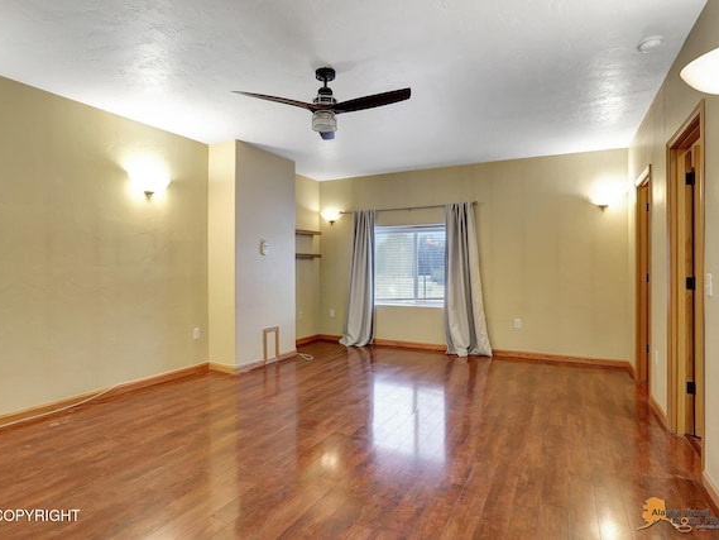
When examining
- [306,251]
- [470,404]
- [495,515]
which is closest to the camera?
[495,515]

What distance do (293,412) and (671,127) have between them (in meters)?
3.66

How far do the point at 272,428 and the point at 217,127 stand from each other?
9.97ft

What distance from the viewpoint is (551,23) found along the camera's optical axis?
2.49m

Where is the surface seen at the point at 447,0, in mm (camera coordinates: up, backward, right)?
(1472, -2251, 481)

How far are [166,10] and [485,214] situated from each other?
15.2 ft

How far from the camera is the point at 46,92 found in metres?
3.31

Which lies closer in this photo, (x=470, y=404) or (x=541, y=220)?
(x=470, y=404)

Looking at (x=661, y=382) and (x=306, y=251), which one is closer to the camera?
(x=661, y=382)

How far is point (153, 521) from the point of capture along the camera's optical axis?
6.37 ft

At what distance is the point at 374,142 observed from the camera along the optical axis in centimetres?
481

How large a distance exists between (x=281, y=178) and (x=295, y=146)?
0.64 meters

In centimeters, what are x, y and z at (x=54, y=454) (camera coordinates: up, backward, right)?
(-122, -263, -201)

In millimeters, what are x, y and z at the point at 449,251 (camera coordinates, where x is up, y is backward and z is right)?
(275, -5953, 1290)

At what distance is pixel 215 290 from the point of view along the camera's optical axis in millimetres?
4824

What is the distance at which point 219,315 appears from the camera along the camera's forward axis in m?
4.79

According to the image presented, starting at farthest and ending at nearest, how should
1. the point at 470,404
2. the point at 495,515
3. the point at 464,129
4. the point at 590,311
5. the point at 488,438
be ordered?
the point at 590,311
the point at 464,129
the point at 470,404
the point at 488,438
the point at 495,515

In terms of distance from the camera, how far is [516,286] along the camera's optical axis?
5.68 metres

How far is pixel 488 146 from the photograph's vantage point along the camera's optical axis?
5.03 metres

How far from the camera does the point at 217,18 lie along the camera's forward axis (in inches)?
93.7

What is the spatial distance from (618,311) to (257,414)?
14.7 feet

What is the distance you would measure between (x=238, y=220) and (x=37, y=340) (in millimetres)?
2223

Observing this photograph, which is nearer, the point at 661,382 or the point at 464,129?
the point at 661,382
